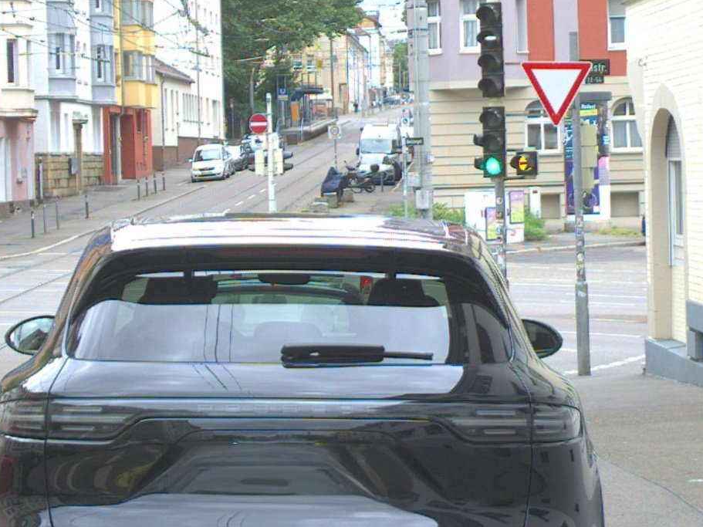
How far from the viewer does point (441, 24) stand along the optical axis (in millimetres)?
69950

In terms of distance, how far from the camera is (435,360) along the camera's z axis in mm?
7628

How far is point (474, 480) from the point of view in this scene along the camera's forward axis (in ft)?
24.5

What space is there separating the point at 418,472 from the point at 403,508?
0.29m

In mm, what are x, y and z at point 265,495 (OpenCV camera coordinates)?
(-245, 654, 7491)

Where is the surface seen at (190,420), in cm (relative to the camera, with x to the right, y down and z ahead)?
(-45, 44, 747)

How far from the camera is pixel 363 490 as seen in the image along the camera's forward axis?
7.45 m

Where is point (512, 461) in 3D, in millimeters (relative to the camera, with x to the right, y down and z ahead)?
(453, 554, 7430)

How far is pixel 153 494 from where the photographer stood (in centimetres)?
747

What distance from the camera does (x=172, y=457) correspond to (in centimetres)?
747

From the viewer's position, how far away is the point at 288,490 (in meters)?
7.41

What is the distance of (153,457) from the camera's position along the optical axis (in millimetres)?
7497

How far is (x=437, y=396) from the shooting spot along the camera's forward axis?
7.45 meters
